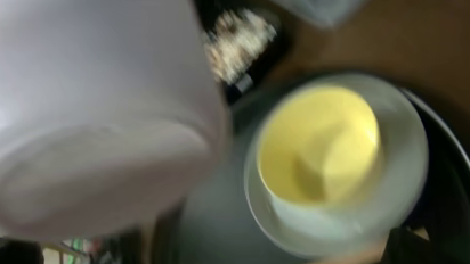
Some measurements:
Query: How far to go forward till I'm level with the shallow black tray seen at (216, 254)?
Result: 10 in
